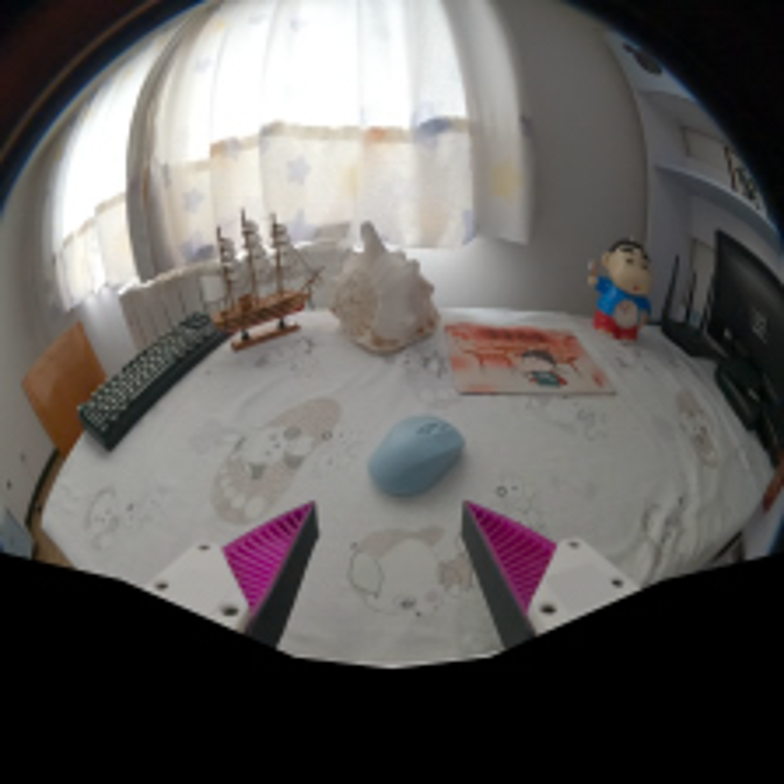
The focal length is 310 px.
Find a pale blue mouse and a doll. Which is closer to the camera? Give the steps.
Pale blue mouse: pixel (418, 449), depth ≈ 27.0 cm
Doll: pixel (621, 309), depth ≈ 47.4 cm
Depths: 27.0 < 47.4
Answer: pale blue mouse
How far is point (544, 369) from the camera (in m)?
0.42
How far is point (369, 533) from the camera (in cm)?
23.5
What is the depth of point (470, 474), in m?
0.28
